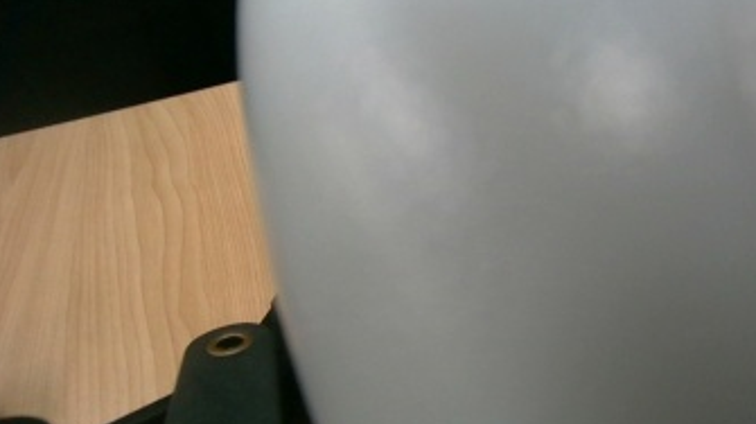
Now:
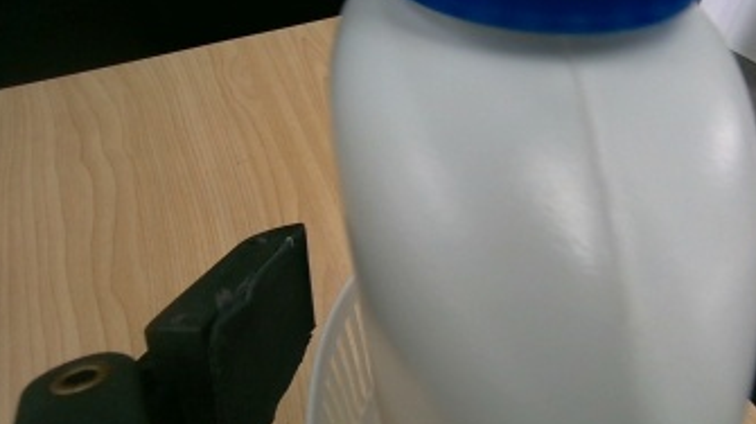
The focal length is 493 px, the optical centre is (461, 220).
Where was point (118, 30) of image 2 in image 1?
[178, 39]
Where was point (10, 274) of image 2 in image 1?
[97, 294]
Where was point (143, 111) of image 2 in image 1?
[205, 142]
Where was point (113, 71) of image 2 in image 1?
[180, 101]
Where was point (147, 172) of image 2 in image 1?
[209, 202]
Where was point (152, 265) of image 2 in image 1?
[213, 291]
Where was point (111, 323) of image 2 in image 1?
[180, 345]
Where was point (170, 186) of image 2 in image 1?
[229, 216]
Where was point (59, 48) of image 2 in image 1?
[127, 56]
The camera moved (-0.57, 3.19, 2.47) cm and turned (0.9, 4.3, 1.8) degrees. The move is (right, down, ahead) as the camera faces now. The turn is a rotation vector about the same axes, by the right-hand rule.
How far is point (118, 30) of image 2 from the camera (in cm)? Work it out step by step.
Match in image 1: (178, 39)
Lens distortion: small
With the camera's turn undone = (178, 39) rotated by (-0.9, -4.3, -1.8) degrees = (123, 49)
Shift in y = 49 − 30 = 19 px
Pixels from centre = 49 − 220 = -171 px
Depth = (focal length × move down − pixels from centre × move ahead) ÷ shift = (493 × 3.19 − (-171) × 2.47) ÷ 19 = (1572.67 − (-422.37)) ÷ 19 = 1995.04 ÷ 19 = 105.0 cm
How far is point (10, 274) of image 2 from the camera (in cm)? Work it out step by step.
Match in image 1: (97, 294)
Lens distortion: small
With the camera's turn undone = (97, 294) rotated by (-0.9, -4.3, -1.8) degrees = (38, 320)
Shift in y = 320 − 274 = 46 px
Pixels from centre = 320 − 220 = 100 px
Depth = (focal length × move down − pixels from centre × move ahead) ÷ shift = (493 × 3.19 − 100 × 2.47) ÷ 46 = (1572.67 − 247) ÷ 46 = 1325.67 ÷ 46 = 28.8 cm
